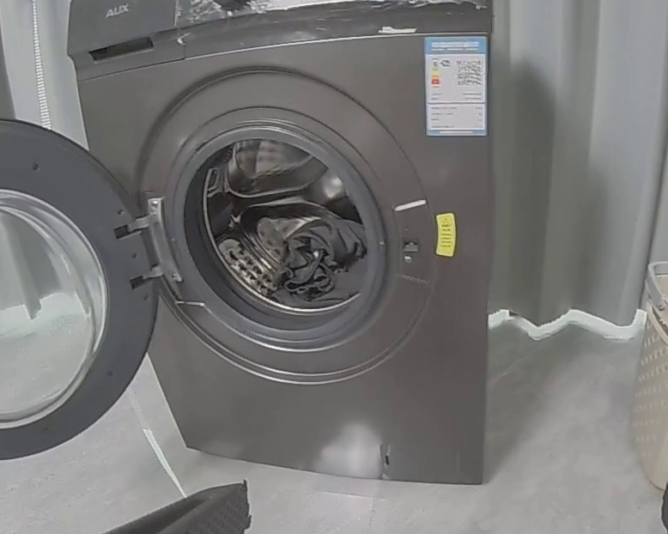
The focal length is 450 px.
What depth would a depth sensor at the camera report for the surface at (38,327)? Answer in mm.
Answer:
576 millimetres.
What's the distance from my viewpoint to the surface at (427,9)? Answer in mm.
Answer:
428 millimetres.
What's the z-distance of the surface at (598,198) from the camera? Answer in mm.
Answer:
973 millimetres.
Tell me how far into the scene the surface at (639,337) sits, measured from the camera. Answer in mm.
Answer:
1004 millimetres.
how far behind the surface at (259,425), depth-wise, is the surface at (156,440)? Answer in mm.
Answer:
170 millimetres.
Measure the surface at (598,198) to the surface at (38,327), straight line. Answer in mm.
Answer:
1158 millimetres.
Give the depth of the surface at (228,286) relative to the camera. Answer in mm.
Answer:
741 millimetres.
